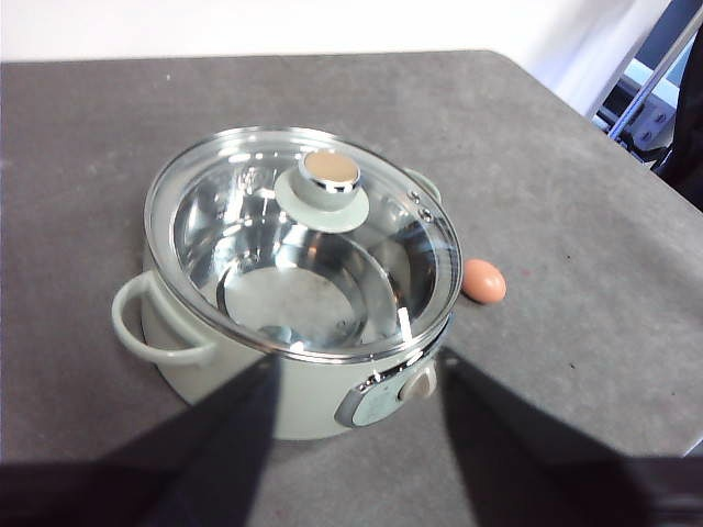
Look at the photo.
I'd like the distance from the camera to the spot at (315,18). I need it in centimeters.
81.9 centimeters
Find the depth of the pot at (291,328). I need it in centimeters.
44.2 centimeters
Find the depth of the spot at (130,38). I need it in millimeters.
685 millimeters
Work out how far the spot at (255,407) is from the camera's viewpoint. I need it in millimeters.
106 millimeters
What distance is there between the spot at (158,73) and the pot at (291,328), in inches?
18.4 inches
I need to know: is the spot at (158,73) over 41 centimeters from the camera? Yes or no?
yes
